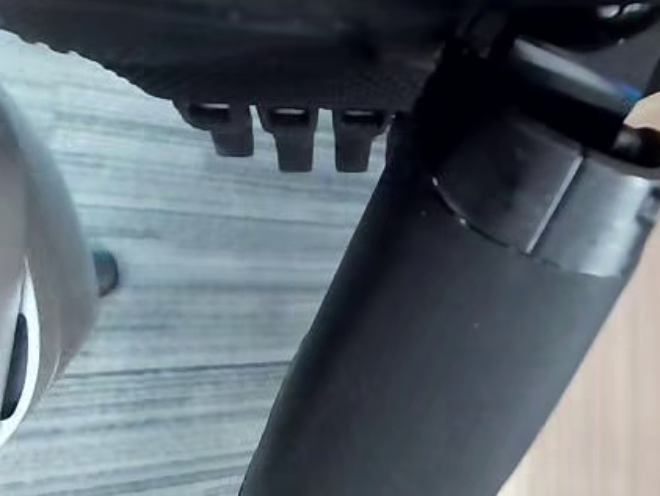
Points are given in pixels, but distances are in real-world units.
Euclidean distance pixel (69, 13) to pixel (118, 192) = 549 mm.
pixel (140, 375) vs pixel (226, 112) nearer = Pixel (226, 112).
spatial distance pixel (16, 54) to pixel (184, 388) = 410 mm.
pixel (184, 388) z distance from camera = 567 mm.
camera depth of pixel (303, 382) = 58 mm.
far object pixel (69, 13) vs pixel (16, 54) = Pixel (16, 54).
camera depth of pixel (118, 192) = 552 mm.
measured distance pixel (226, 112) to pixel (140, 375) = 515 mm.
